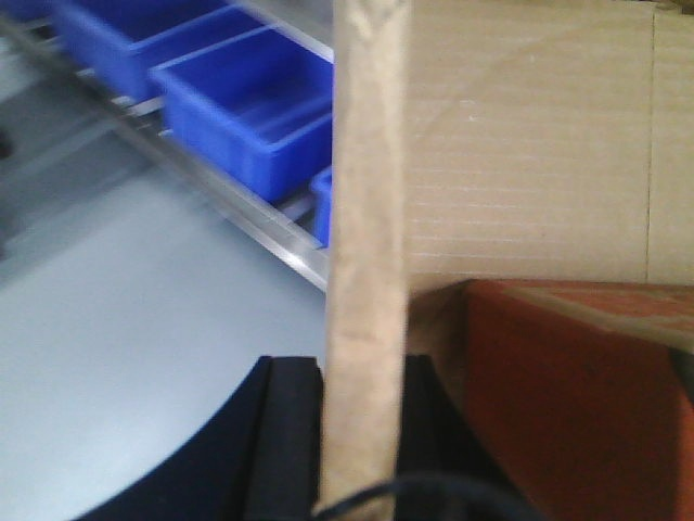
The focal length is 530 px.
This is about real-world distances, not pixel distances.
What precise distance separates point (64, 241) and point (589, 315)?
1300 millimetres

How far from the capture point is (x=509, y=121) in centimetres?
25.9

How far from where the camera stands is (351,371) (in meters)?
0.08

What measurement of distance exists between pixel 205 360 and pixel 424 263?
0.93 metres

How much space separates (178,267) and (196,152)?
265mm

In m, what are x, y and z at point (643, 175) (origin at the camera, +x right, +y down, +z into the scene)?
(0.158, -0.032, 0.277)

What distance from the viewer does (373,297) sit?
0.08 m

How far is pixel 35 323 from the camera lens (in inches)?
43.60

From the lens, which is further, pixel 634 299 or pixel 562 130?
pixel 562 130

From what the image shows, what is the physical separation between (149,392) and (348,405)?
1.33 metres

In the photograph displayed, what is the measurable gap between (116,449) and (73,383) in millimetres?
193

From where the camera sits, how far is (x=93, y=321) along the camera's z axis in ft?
3.49

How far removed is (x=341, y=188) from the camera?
80 mm

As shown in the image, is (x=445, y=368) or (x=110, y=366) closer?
(x=445, y=368)

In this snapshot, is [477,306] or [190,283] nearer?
[477,306]

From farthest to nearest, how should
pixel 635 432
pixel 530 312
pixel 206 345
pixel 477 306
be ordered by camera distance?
pixel 206 345 → pixel 477 306 → pixel 530 312 → pixel 635 432

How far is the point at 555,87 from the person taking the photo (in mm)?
263

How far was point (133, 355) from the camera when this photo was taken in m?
1.30

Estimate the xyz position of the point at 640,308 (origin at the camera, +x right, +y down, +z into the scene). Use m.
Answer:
(0.101, 0.024, 0.179)

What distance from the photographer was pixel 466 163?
0.26 meters

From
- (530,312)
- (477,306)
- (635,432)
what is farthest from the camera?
(477,306)

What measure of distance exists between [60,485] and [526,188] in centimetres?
126.1

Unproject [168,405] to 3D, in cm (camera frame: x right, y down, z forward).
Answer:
(-38.5, 39.0, 124.7)
